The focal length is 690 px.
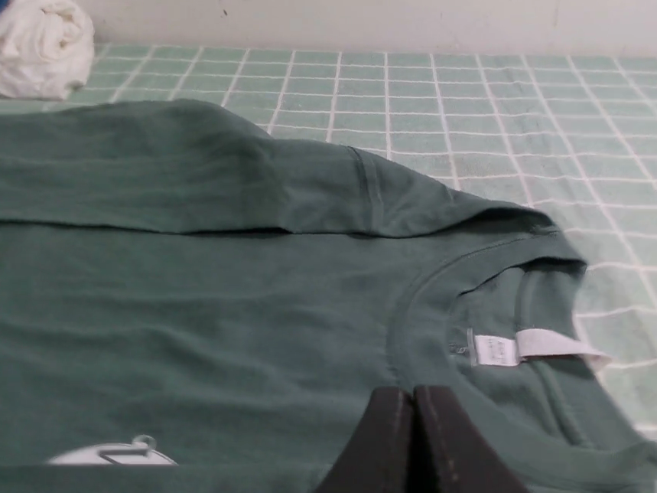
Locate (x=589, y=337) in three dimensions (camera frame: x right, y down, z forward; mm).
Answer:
(136, 47, 352)

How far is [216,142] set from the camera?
1.658 ft

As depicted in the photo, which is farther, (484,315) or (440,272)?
(440,272)

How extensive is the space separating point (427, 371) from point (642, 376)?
10.5cm

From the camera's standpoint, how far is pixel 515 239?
41.6 centimetres

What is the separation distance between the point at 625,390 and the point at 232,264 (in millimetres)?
227

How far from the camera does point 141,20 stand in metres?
0.760

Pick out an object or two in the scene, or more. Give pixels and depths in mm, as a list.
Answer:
- collar label [529, 347]: 339 mm

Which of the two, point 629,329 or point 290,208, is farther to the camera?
point 290,208

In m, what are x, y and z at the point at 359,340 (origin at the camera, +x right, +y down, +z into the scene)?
(0.016, 0.048, 0.356)

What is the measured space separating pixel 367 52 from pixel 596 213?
1.223 ft

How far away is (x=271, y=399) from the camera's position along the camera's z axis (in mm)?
324

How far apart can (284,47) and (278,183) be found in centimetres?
35.0

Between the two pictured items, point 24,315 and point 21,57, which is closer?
point 24,315

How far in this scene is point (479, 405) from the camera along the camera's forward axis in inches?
12.25

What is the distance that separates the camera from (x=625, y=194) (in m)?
0.479

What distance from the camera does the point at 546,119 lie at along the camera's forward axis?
0.595m

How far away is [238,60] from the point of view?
2.367ft
